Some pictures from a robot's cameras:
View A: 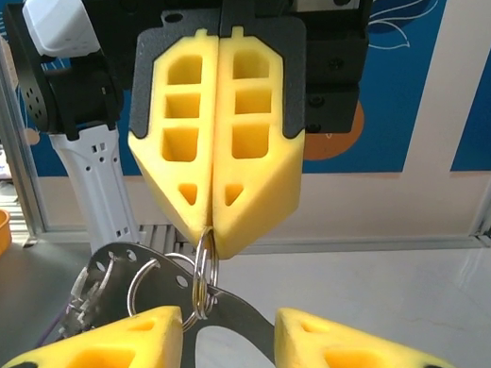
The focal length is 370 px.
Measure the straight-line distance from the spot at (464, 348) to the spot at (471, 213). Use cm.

42.1 centimetres.

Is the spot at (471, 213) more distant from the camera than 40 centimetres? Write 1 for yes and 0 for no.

1

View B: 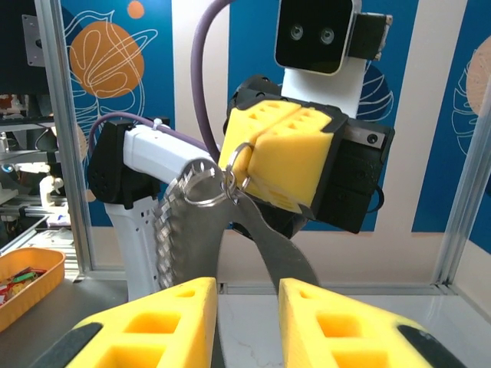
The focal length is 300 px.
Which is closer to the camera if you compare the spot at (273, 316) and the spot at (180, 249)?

The spot at (180, 249).

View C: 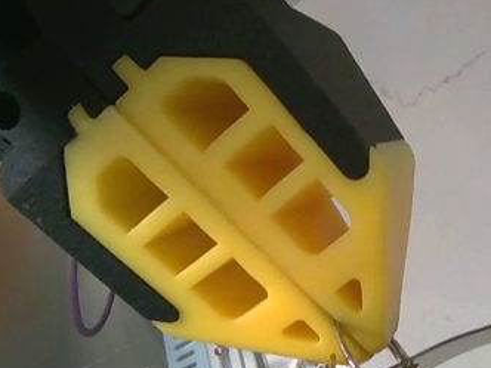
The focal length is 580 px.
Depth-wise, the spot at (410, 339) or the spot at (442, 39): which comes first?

The spot at (410, 339).

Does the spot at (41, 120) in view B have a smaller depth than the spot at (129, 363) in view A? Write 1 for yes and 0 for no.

0

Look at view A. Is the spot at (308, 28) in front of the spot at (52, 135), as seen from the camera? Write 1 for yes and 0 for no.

1

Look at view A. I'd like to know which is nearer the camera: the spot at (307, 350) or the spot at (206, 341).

The spot at (307, 350).

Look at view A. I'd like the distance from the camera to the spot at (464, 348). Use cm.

57.6 centimetres.

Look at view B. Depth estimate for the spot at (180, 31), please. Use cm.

65.7 centimetres.

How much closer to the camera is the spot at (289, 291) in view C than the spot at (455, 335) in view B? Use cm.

56.4 centimetres.

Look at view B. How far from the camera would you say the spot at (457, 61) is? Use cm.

69.6 centimetres.

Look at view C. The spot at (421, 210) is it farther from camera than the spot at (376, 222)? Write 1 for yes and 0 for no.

1

